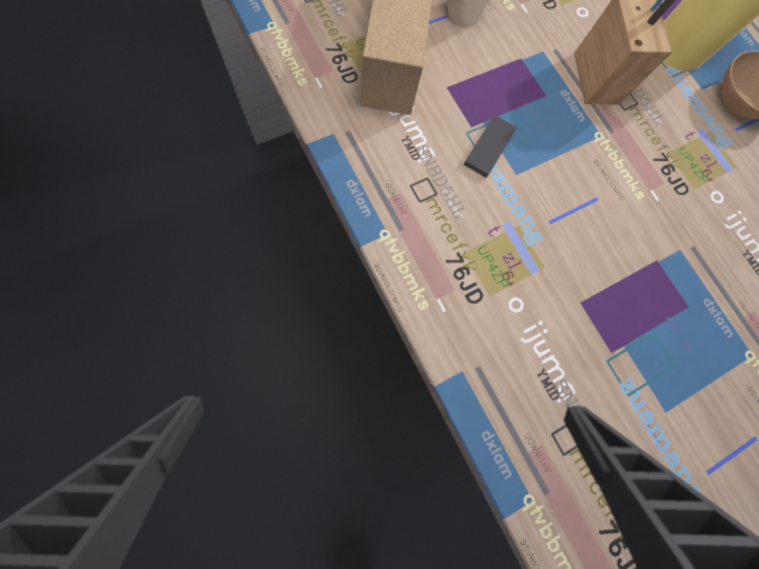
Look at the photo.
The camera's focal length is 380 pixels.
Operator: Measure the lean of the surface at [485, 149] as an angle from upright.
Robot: 90 deg.
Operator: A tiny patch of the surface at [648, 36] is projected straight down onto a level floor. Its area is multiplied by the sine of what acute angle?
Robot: 90 deg.
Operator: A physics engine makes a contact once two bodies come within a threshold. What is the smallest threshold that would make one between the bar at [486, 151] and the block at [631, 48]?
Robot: 0.099 metres.
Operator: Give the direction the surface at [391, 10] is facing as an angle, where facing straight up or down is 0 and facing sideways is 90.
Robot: 0 deg.
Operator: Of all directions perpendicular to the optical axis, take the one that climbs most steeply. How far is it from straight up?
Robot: 76 deg.
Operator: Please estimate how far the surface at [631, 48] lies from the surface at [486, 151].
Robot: 0.163 metres.
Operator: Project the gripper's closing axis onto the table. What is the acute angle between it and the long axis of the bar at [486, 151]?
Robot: 60 deg.
